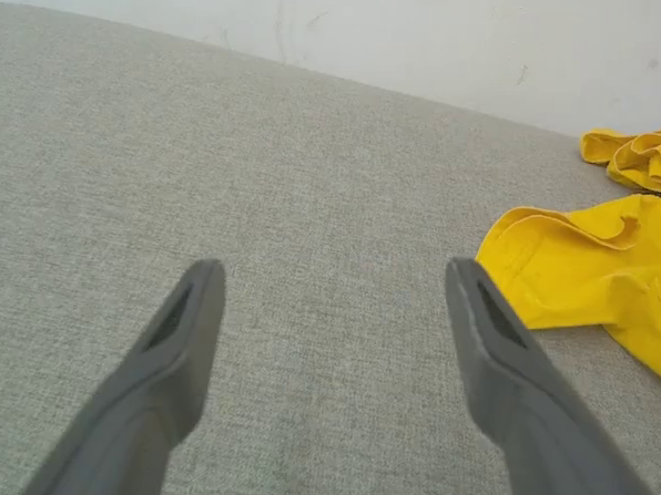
measured distance the surface at column 78, row 138 to the surface at column 6, row 287: 10.2 centimetres
est. distance the surface at column 256, row 344 to the surface at column 159, row 440: 12.5 centimetres
spatial distance the surface at column 119, row 334 to the surface at column 125, row 39: 28.8 centimetres
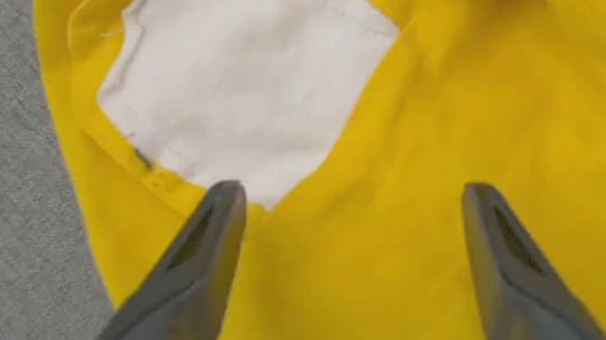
measured distance the surface at column 101, row 87 to the surface at column 330, row 43: 5.3 centimetres
est. distance the surface at column 123, row 181 to the surface at column 237, row 165: 2.6 centimetres
spatial distance the surface at column 536, row 271 to the surface at column 578, row 129: 4.5 centimetres
